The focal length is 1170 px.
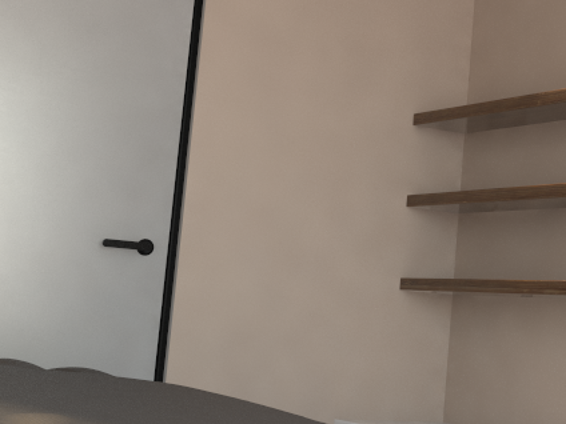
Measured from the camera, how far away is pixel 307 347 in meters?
4.45

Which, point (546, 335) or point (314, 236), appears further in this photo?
point (314, 236)

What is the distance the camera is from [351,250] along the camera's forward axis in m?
4.53

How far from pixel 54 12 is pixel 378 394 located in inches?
71.8

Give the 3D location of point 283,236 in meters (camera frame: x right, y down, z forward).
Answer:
(0.01, 0.09, 4.44)

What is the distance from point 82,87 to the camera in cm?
429

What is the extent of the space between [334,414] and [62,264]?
1126mm

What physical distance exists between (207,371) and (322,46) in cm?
129

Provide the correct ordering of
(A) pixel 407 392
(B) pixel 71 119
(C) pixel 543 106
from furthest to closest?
(A) pixel 407 392 > (B) pixel 71 119 > (C) pixel 543 106

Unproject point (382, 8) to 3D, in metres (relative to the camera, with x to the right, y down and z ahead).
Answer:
(0.39, -0.80, 4.63)

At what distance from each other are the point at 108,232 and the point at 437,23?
153 cm

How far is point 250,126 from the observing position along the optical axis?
4.43 m

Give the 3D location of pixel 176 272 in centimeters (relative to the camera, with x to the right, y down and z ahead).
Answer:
(-37, 21, 432)

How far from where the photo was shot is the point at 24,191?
421cm

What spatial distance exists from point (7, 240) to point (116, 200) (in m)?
0.38

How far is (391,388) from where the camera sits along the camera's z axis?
455cm

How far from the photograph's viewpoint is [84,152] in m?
4.28

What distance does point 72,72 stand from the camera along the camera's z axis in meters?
4.28

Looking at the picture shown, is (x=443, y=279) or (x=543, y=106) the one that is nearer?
(x=543, y=106)

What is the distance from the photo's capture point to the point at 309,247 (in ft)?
14.7

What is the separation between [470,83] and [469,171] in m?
0.37

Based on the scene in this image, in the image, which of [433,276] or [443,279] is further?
[433,276]

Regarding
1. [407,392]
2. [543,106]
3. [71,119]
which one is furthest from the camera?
[407,392]
